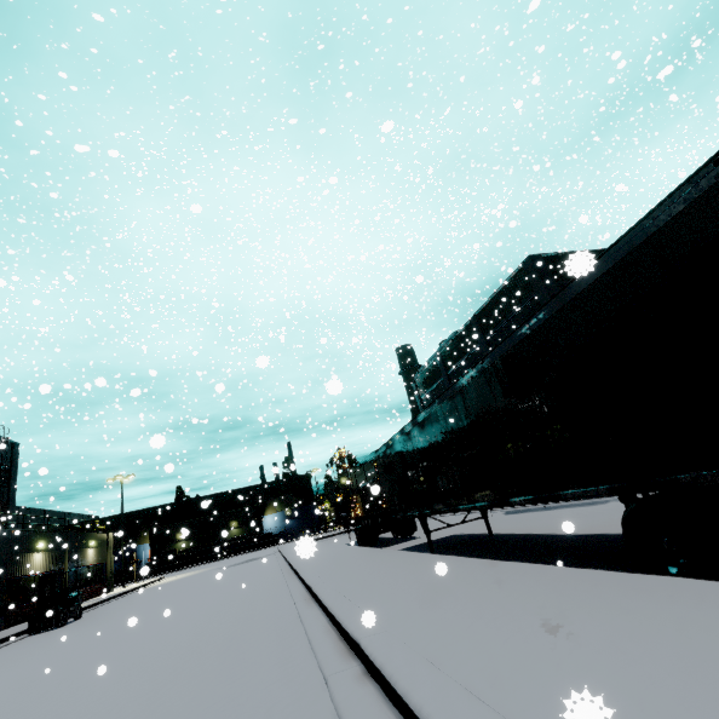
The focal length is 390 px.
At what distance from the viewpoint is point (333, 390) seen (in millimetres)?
3261

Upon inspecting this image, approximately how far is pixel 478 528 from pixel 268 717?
1493 centimetres

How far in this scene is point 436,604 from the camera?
15.6ft

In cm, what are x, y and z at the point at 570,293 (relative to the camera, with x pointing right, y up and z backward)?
(298, 92, -558)

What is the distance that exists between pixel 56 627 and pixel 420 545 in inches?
649

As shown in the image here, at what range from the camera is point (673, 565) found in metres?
4.81

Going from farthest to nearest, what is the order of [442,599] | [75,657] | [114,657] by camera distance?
[75,657] → [114,657] → [442,599]

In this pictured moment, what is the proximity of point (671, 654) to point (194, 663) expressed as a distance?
20.5ft

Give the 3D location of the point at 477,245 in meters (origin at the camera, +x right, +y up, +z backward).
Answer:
(2.63, 2.54, -8.80)

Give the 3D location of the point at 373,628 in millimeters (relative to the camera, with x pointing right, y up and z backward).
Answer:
(150, -3012, -4278)

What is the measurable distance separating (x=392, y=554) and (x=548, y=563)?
4397 millimetres

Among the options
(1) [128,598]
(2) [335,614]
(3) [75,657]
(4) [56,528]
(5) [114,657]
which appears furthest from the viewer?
(4) [56,528]

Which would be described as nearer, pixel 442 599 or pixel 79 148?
pixel 442 599

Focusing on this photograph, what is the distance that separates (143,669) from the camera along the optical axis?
240 inches

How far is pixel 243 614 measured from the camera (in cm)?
883

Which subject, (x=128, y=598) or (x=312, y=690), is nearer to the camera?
(x=312, y=690)

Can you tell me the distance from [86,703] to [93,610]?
21.3 metres

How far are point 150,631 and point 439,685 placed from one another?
10341 mm

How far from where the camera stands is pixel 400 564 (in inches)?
340

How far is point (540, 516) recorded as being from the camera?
583 inches

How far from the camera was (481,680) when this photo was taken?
263 centimetres

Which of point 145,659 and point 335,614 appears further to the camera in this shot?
point 145,659

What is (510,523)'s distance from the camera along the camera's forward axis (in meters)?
15.6
